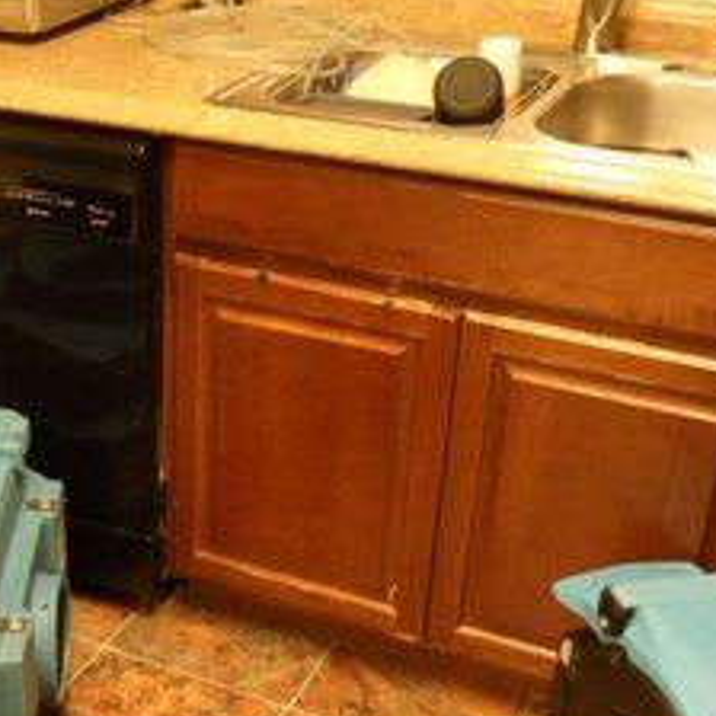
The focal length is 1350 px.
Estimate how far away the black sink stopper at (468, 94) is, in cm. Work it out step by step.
Endpoints: (431, 90), (505, 90)
Real size ~ 9.4 cm
Apparent size = 505 - 431 = 74 px
Distance from the camera = focal length * real size / apparent size = 1350 * 9.4 / 74 = 171.5 cm
